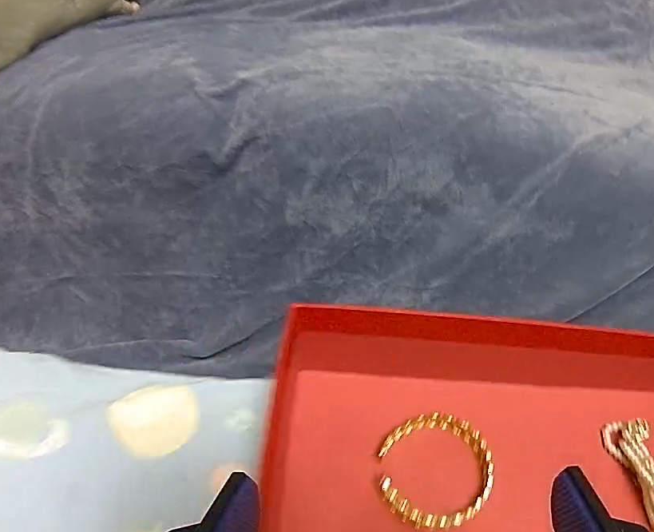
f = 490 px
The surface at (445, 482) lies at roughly 21 centimetres from the camera.
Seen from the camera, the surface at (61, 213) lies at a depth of 69 centimetres.
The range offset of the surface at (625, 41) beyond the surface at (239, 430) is 53 centimetres.
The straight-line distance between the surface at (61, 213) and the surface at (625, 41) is 103 centimetres.
